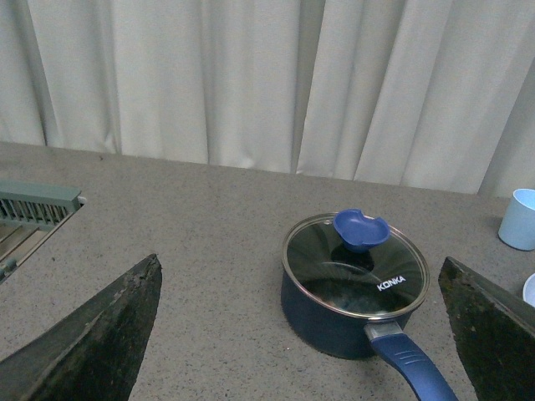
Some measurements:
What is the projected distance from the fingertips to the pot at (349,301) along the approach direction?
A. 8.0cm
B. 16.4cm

B. 16.4cm

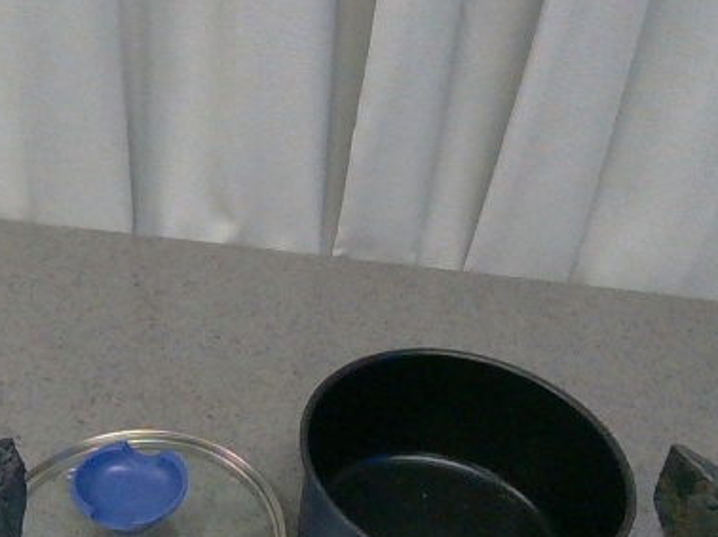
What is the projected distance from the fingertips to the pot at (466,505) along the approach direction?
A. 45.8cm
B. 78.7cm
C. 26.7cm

C. 26.7cm

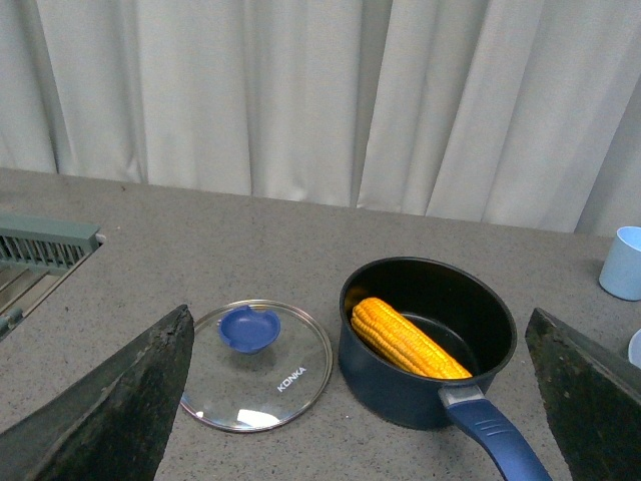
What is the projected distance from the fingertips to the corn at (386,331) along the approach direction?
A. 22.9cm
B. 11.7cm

A. 22.9cm

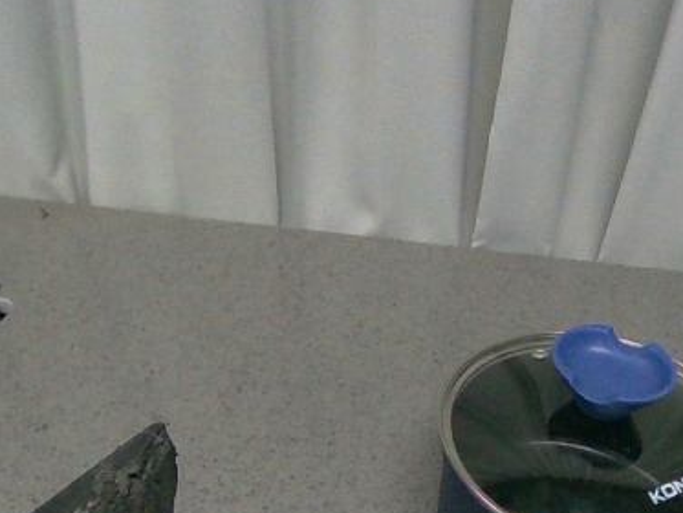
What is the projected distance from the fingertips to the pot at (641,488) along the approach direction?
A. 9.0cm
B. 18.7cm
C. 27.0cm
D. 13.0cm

B. 18.7cm

